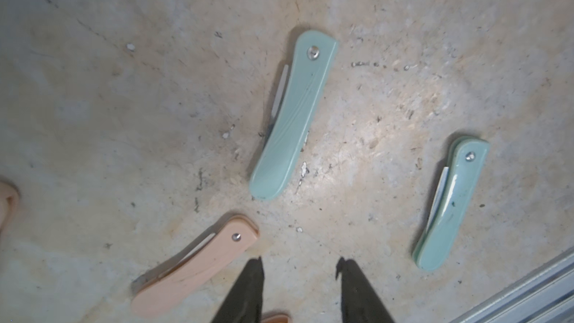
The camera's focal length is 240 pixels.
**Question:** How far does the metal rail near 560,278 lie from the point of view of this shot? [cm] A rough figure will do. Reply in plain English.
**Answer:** Relative to the camera, the metal rail near 560,278 sits at a depth of 21 centimeters.

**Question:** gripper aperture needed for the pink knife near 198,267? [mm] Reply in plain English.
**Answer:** The pink knife near 198,267 has a width of 20 millimeters.

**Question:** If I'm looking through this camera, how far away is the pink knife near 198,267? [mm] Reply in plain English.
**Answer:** Along the camera's viewing axis, the pink knife near 198,267 is 159 millimeters out.

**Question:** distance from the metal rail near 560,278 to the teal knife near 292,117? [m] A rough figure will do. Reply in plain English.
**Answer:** From the metal rail near 560,278 to the teal knife near 292,117 it is 0.27 meters.

